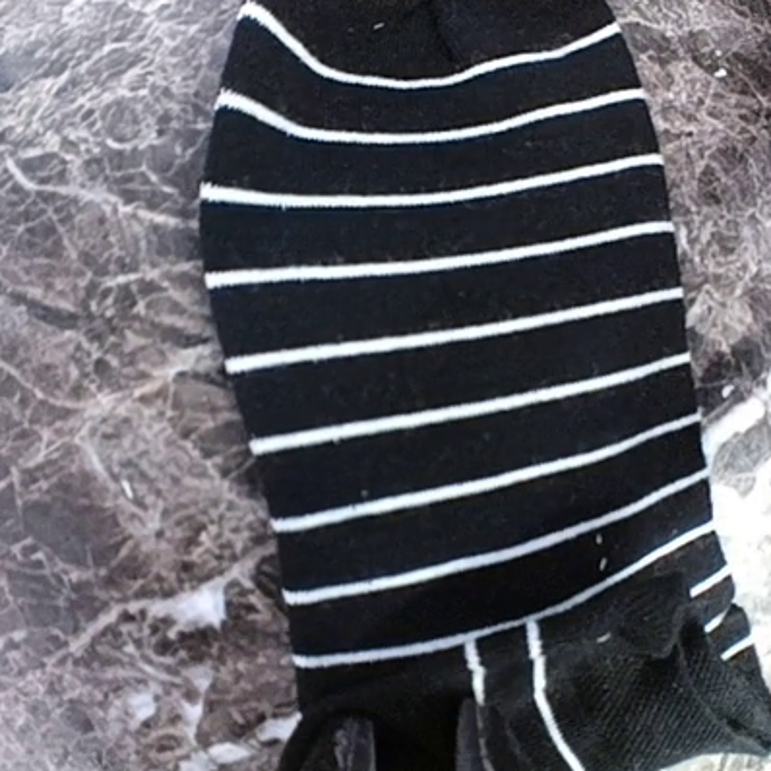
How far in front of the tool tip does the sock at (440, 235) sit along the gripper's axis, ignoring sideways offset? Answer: 37 mm
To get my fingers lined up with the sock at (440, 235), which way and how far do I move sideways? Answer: 4 mm to the right
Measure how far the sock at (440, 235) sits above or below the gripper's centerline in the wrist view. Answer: 64 mm up
